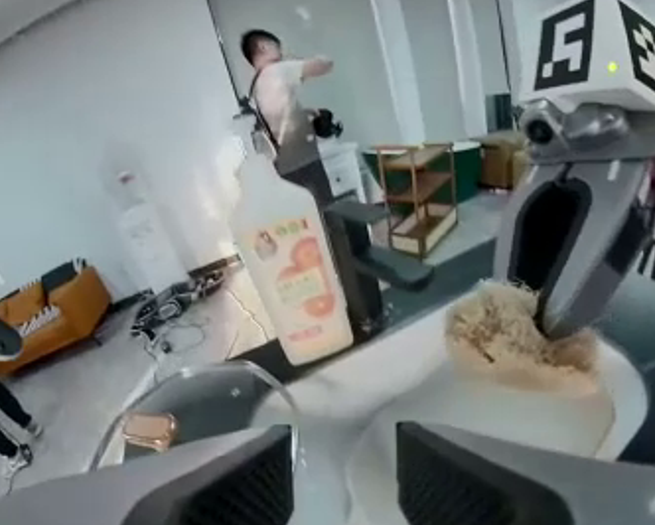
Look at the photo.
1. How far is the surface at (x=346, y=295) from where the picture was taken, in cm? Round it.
41 centimeters
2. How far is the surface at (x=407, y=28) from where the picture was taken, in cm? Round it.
248 centimeters
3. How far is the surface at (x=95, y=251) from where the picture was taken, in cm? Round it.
227 centimeters
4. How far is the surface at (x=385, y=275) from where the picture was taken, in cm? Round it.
33 centimeters
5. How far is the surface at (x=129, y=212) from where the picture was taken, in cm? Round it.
206 centimeters
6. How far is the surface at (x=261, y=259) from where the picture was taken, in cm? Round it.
32 centimeters
